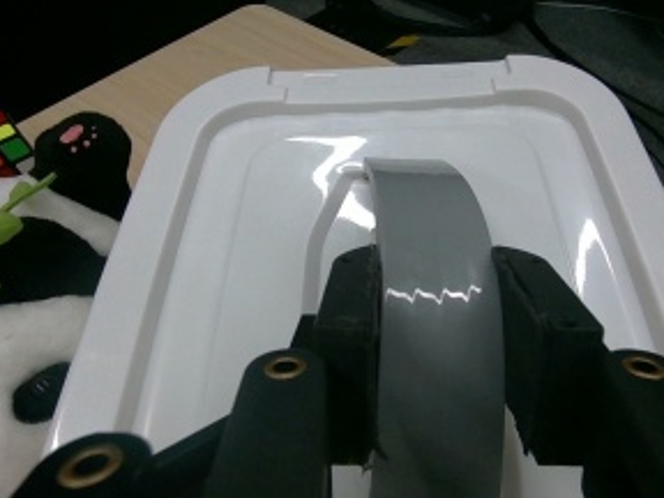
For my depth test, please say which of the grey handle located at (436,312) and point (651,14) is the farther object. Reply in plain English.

Point (651,14) is further away.

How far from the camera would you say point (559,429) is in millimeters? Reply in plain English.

It's roughly 75 mm from the lens.

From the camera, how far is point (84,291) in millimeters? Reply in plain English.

The depth is 263 mm.

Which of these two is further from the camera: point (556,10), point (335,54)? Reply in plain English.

Point (556,10) is further.

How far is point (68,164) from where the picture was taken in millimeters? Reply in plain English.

286 mm from the camera.

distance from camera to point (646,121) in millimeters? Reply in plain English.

Looks like 1359 mm.

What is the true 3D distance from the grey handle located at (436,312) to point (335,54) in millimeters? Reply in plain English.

About 485 mm, straight-line.

